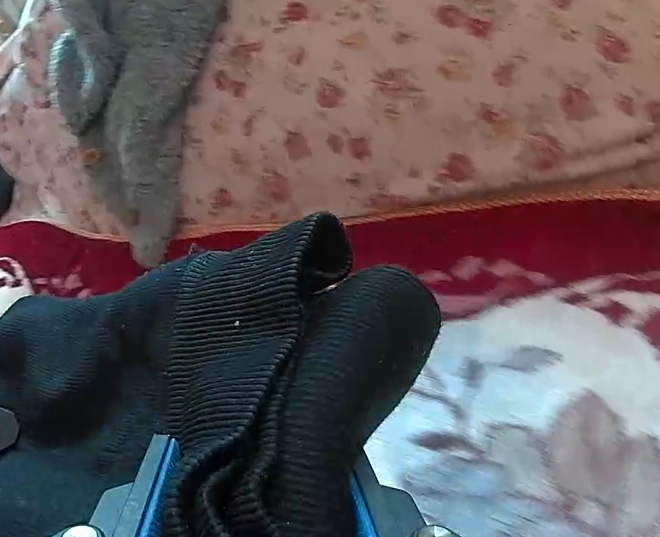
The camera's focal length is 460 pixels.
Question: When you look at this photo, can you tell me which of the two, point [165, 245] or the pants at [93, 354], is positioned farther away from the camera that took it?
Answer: point [165, 245]

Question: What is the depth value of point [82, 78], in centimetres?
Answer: 51.9 cm

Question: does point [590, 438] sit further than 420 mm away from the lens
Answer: no

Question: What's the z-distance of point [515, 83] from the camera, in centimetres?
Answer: 33.9 cm

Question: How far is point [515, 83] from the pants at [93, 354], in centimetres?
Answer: 35.7 cm

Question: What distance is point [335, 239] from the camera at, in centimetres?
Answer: 13.1 cm

